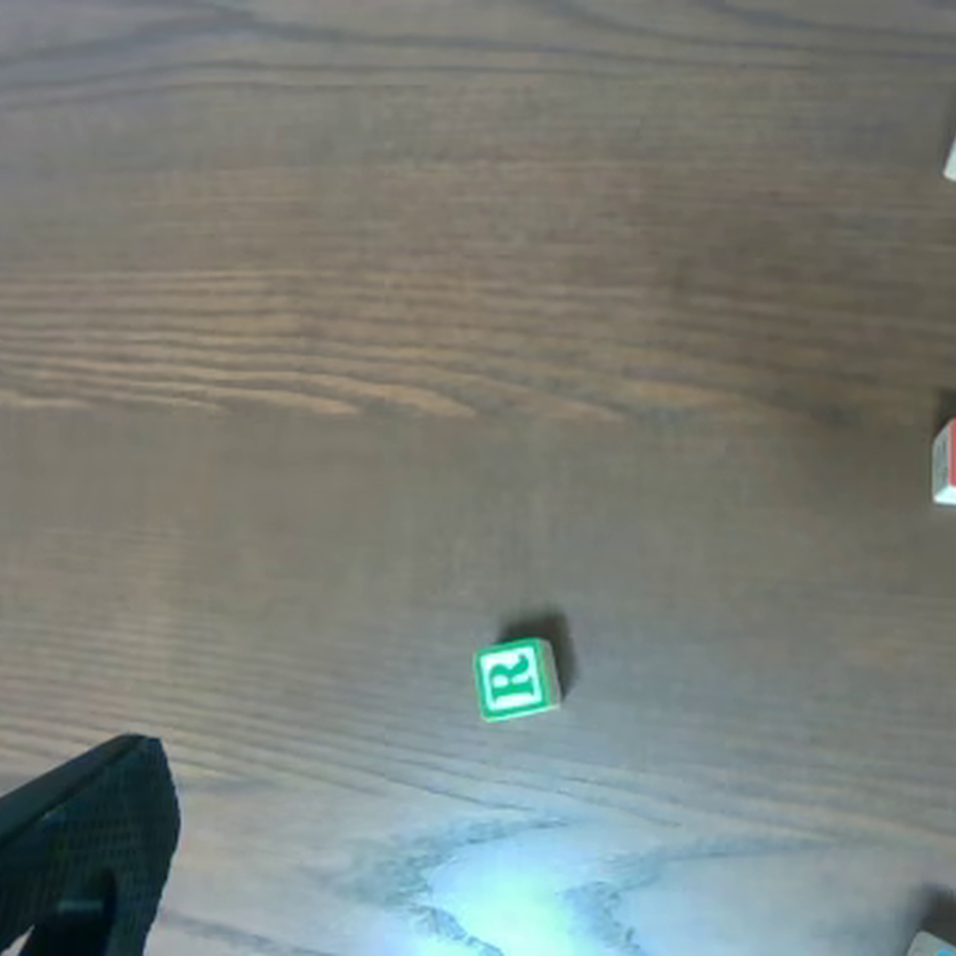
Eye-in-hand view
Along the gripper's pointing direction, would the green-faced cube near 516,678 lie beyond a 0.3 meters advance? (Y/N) N
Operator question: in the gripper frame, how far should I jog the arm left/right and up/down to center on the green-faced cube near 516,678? left 0.7 inches / down 6.4 inches
